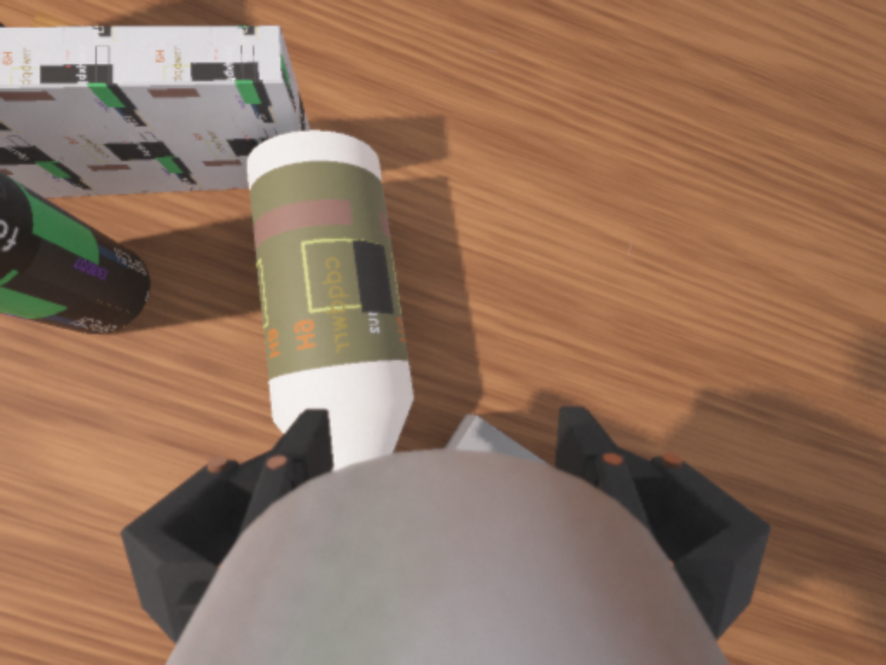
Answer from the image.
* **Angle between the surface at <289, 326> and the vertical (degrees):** 60
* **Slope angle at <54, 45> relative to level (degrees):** 0
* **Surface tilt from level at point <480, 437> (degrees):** 0
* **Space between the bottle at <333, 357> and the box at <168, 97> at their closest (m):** 0.008
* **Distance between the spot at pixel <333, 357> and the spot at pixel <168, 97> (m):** 0.131
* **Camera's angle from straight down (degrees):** 11
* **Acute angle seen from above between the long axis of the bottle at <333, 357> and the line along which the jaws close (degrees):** 81
